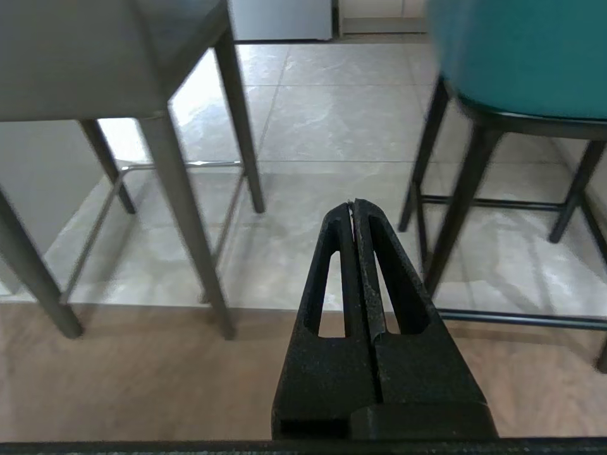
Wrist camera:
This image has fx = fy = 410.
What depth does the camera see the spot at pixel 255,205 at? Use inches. 45.2
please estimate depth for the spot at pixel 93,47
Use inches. 18.4
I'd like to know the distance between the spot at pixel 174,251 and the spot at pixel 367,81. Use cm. 114.7
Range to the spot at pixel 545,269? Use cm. 95.7
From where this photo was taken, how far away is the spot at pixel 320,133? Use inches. 58.0
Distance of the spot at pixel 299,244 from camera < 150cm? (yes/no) yes
